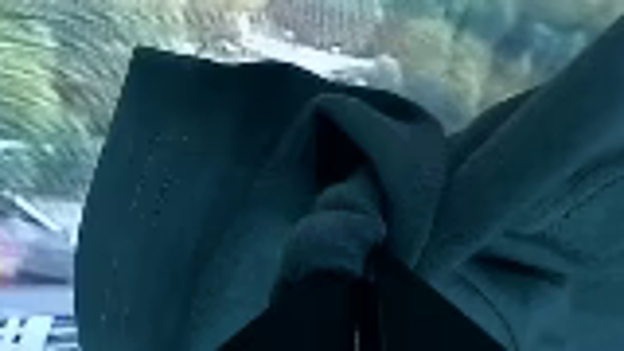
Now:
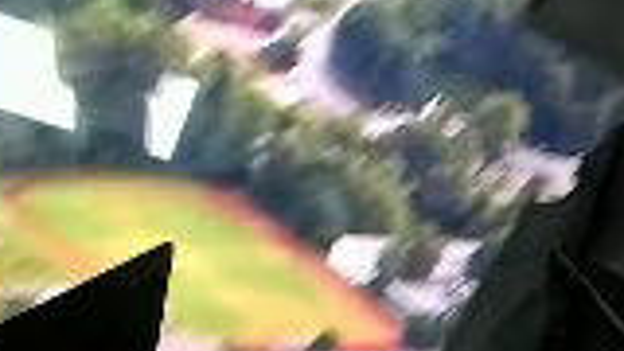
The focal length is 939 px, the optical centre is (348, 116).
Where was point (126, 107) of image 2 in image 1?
out of view
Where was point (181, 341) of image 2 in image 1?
out of view
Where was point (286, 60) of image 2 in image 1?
out of view
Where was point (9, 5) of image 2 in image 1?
out of view
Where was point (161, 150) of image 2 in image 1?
out of view
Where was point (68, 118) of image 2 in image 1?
out of view
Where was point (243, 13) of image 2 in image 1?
out of view
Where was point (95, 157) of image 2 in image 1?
out of view
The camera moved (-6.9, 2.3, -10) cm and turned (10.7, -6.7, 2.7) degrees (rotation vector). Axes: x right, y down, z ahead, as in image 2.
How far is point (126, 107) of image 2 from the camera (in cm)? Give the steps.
Same point in image 1: out of view, so can't triangulate
Estimated depth: about 33.0 cm
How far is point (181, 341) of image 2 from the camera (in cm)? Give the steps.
Same point in image 1: out of view, so can't triangulate
Estimated depth: about 35.7 cm
